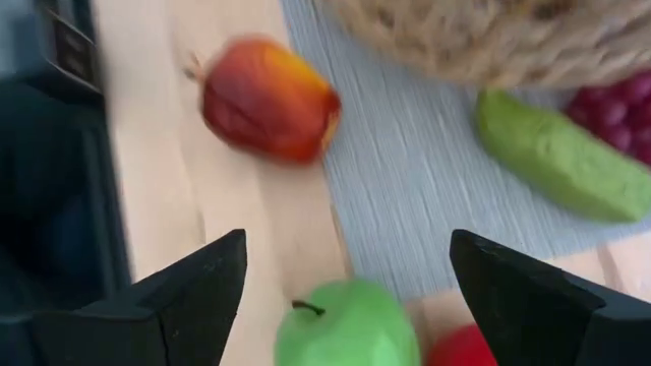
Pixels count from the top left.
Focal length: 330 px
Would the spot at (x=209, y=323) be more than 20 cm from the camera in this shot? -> Nope
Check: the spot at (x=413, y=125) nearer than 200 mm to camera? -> Nope
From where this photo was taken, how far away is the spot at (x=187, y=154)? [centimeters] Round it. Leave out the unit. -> 25
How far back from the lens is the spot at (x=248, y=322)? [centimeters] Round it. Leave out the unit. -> 23
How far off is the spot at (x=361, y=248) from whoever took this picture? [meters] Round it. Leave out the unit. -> 0.23
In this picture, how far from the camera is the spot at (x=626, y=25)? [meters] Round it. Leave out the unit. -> 0.14
